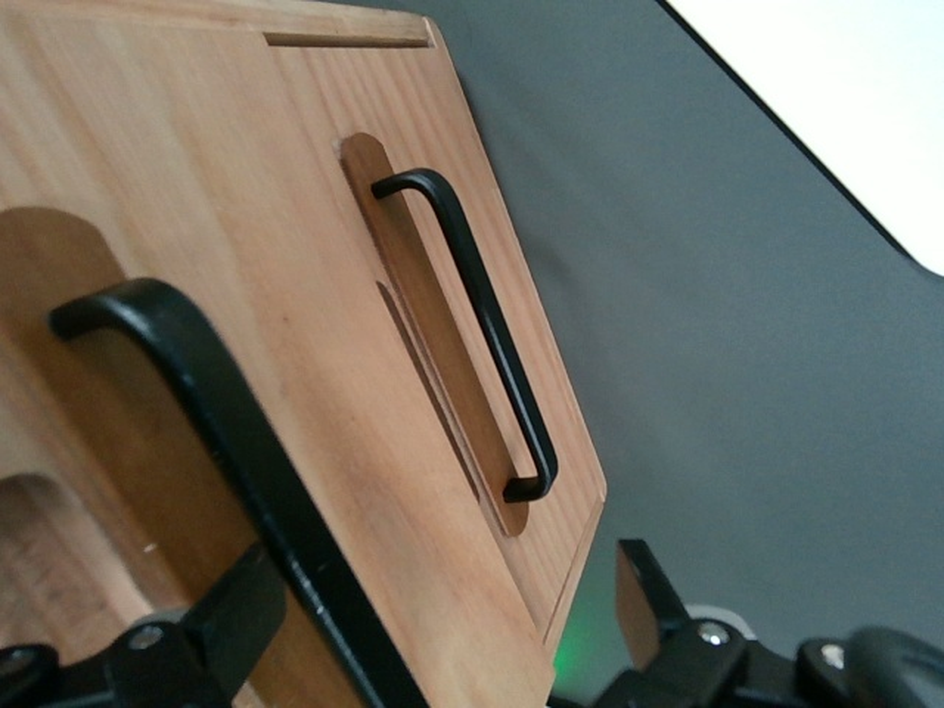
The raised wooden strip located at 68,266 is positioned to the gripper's left.
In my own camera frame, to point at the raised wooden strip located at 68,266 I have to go up.
